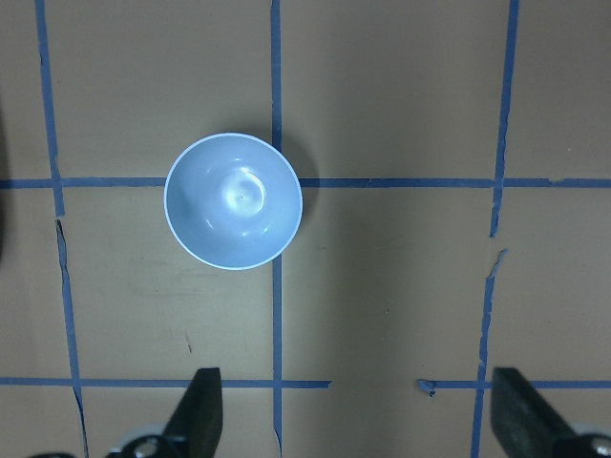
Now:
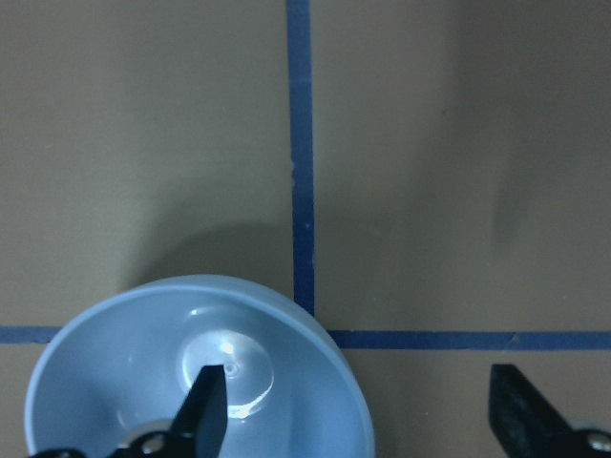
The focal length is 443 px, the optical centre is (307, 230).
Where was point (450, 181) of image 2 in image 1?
[340, 108]
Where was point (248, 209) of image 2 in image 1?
[253, 120]
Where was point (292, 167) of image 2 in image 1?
[272, 101]
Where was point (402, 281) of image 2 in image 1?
[321, 154]
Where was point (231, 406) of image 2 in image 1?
[242, 215]
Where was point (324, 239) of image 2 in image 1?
[286, 134]
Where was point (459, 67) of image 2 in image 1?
[342, 59]
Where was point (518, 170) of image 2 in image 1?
[369, 103]
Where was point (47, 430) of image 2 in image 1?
[168, 201]
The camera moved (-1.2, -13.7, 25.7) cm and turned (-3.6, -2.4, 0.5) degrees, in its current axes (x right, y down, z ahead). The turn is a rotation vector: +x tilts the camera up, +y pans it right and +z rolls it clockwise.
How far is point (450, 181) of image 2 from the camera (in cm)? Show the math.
Match in image 1: (340, 108)
Lens distortion: small
Without the rotation = (340, 108) rotated by (3.6, 2.4, -0.5) degrees = (358, 77)
Parallax in y = 77 − 181 = -104 px
Pixels from centre = 77 − 230 = -153 px
Depth = (focal length × move down − pixels from centre × move ahead) ÷ parallax = (443 × (-13.7) − (-153) × 25.7) ÷ (-104) = (-6069.1 − (-3932.1)) ÷ (-104) = -2137 ÷ (-104) = 20.5 cm
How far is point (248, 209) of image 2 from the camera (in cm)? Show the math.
Match in image 1: (253, 120)
Lens distortion: small
Without the rotation = (253, 120) rotated by (3.6, 2.4, -0.5) degrees = (270, 91)
Parallax in y = 91 − 209 = -118 px
Pixels from centre = 91 − 230 = -139 px
Depth = (focal length × move down − pixels from centre × move ahead) ÷ parallax = (443 × (-13.7) − (-139) × 25.7) ÷ (-118) = (-6069.1 − (-3572.3)) ÷ (-118) = -2496.8 ÷ (-118) = 21.2 cm
